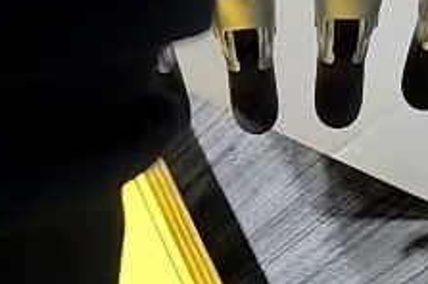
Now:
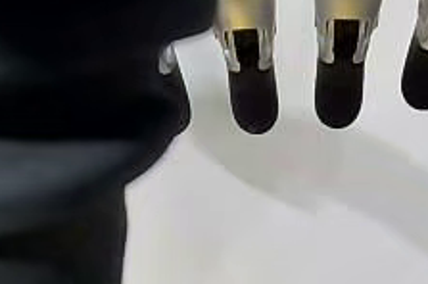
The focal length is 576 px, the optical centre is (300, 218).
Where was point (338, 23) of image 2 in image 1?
on the gripper
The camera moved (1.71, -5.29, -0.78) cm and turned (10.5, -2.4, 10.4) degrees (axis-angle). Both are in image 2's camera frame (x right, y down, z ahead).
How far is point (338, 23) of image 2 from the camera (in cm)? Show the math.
Same point in image 1: it moves with the camera, so can't triangulate
Depth: about 13.0 cm
